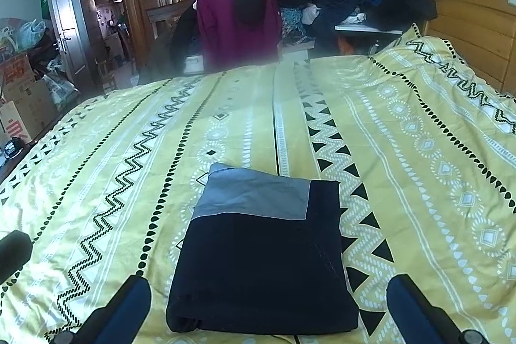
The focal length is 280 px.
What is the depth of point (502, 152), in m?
0.45
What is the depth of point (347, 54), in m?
1.25
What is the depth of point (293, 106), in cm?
81.0
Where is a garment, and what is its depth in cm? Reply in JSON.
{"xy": [259, 267], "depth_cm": 36.6}
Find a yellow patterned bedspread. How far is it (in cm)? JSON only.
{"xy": [459, 195], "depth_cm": 45.4}
